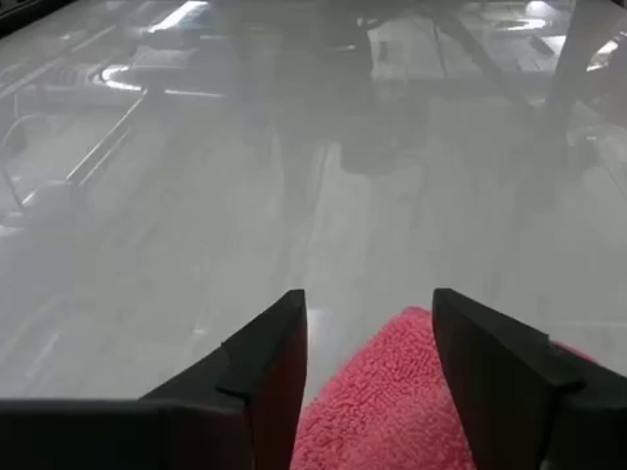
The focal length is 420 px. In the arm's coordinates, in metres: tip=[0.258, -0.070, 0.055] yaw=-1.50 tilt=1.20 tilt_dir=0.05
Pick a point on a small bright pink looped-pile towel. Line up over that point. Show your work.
Small bright pink looped-pile towel: pixel (379, 423)
Going straight down, the gripper lands at: (351, 422)
Offset right in the image ≈ 0.010 m
Offset up in the image ≈ -0.001 m
Image right, in the arm's axes = (cos(yaw), sin(yaw)) = (cos(-1.50), sin(-1.50)) = (0.071, -0.997)
Image up, in the arm's axes = (-sin(yaw), cos(yaw)) = (0.997, 0.071)
Move = offset right * image right + offset up * image up = 0.010 * (0.071, -0.997) + (-0.001) * (0.997, 0.071) = (0.000, -0.010) m
New position = tip + move = (0.258, -0.070) + (0.000, -0.010) = (0.258, -0.080) m
Length of the move = sqrt(0.000^2 + (-0.010)^2) = 0.010 m
Lined up to begin with (within 0.02 m)? 0.010 < 0.02, so yes
